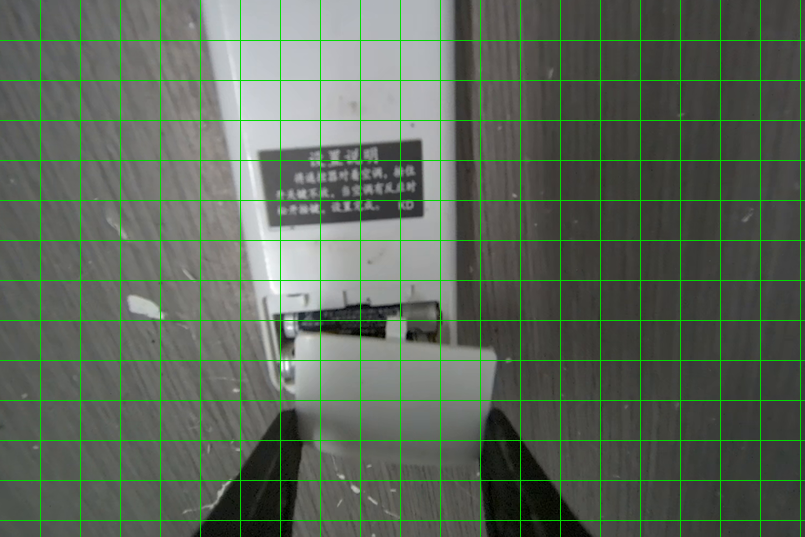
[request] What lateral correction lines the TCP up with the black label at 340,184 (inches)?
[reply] left by 0.4 in
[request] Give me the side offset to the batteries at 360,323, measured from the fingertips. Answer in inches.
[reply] left by 0.3 in
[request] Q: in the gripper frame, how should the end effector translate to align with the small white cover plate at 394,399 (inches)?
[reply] right by 0.1 in and up by 0.5 in
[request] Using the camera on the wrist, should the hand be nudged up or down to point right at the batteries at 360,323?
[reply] up
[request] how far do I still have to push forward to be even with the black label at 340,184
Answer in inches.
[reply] about 0.7 in
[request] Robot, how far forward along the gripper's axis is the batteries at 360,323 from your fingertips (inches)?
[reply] about 0.5 in
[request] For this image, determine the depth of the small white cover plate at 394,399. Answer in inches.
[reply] about 3.4 in
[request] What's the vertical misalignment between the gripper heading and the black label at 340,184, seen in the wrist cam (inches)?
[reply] up by 2.2 in
